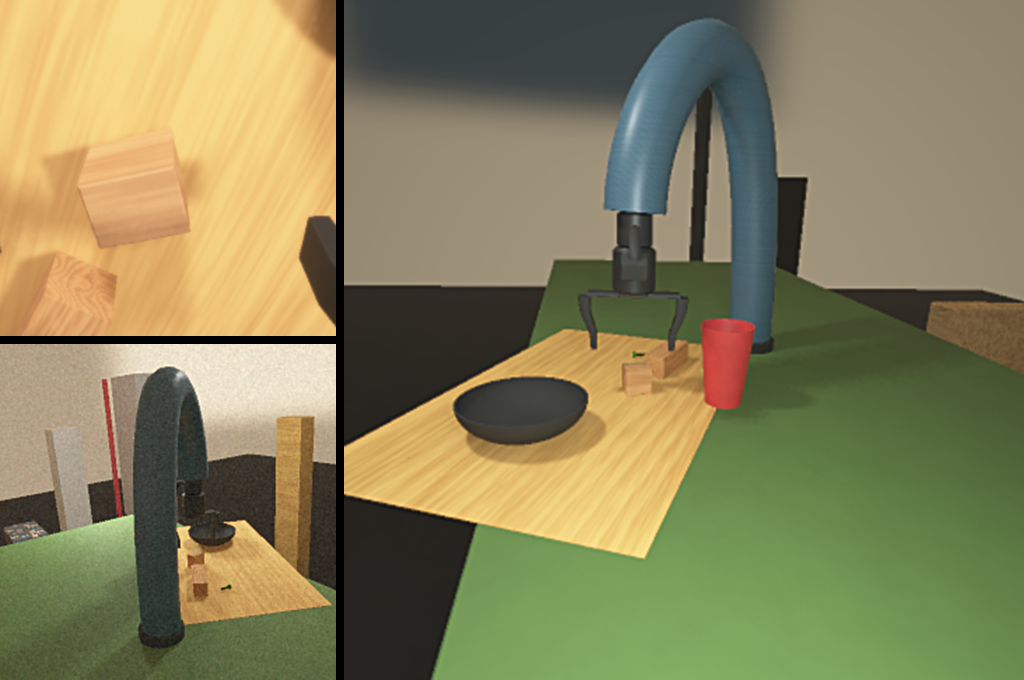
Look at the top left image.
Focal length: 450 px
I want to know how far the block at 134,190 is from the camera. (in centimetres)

15.6 centimetres.

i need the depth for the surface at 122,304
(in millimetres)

230 millimetres.

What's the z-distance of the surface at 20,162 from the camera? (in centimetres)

19.3 centimetres.

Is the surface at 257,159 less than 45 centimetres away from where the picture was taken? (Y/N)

Y.

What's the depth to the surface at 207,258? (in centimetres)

21.8 centimetres.

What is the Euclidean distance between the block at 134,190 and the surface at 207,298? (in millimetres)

102 millimetres.

